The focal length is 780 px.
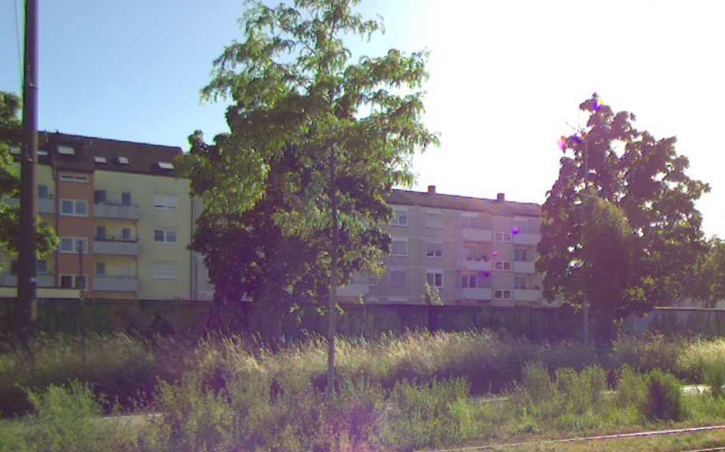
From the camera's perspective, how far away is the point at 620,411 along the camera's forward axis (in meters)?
11.5

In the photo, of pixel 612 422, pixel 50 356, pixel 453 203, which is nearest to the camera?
pixel 612 422

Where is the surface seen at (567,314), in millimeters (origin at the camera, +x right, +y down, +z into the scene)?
(9630, 3927, 35399)

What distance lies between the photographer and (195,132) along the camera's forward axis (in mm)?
27490

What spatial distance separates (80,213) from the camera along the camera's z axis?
63310 mm

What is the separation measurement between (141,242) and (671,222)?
46.0 metres

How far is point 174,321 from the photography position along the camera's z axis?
28378 mm

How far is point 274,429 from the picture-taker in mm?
9468

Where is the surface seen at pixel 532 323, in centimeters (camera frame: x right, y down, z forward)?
(777, 420, 3457)

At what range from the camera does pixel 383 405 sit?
10935 mm

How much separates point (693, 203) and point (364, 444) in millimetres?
28784

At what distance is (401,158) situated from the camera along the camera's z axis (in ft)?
37.5

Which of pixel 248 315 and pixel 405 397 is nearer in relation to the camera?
pixel 405 397

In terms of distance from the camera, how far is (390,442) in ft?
28.6

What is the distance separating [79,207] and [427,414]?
2263 inches

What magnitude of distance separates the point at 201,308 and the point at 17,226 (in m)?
8.19

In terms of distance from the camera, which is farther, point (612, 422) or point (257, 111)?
point (612, 422)

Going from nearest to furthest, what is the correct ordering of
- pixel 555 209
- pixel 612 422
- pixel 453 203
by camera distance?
1. pixel 612 422
2. pixel 555 209
3. pixel 453 203

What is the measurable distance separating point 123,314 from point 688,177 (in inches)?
883

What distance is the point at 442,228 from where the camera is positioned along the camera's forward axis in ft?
256

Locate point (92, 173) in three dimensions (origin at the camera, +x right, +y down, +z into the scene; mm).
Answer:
(-21104, -3809, 65305)

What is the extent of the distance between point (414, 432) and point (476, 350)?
10.4 meters

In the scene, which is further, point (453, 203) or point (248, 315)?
point (453, 203)
